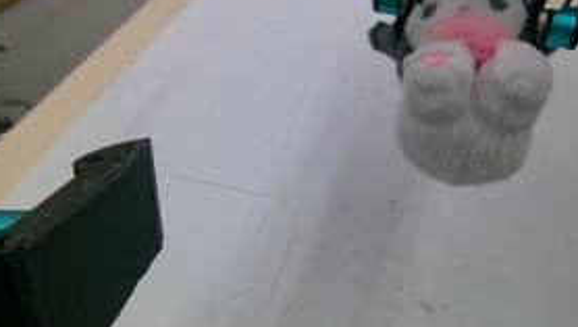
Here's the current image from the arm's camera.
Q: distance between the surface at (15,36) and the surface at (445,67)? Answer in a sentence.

In the real scene, the surface at (15,36) and the surface at (445,67) are separated by 219.2 centimetres, point to point.

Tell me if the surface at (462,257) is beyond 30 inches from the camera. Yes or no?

No.

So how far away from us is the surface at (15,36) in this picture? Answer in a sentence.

The distance between the lens and the surface at (15,36) is 192.3 centimetres.

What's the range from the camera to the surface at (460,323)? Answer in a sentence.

The surface at (460,323) has a depth from the camera of 27.8 centimetres.

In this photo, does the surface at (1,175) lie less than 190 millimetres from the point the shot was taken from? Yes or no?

No.

